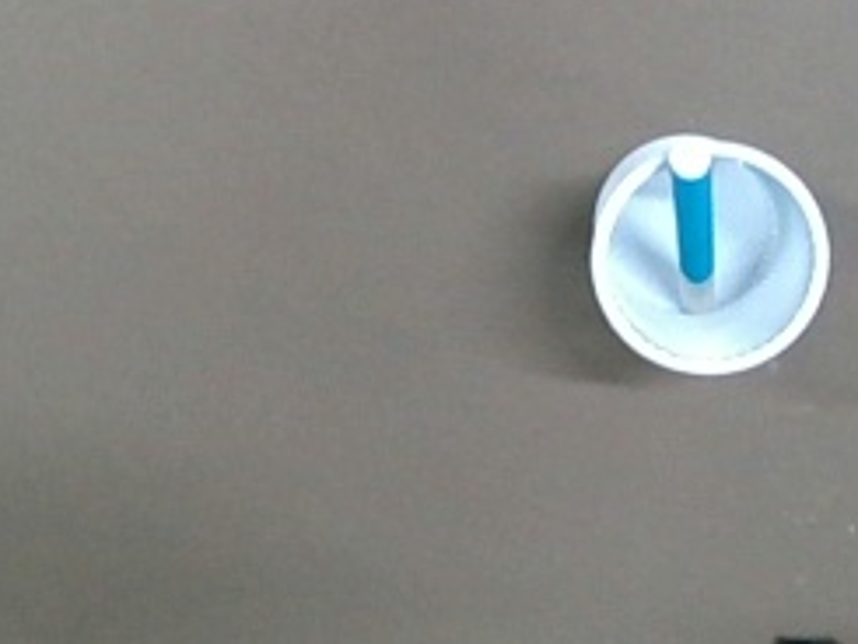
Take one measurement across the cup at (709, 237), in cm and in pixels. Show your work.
Actual size: about 9.6 cm
Edges: (709, 138), (709, 376)
Size in pixels = 376 - 138 = 238 px
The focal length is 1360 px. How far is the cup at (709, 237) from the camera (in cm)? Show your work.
Distance = focal length * actual size / size in pixels = 1360 * 9.6 / 238 = 54.9 cm
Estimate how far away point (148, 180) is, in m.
0.623
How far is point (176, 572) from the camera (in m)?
0.642
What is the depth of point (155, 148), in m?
0.622
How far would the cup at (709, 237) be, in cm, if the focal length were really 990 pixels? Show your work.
Distance = focal length * actual size / size in pixels = 990 * 9.6 / 238 = 39.9 cm
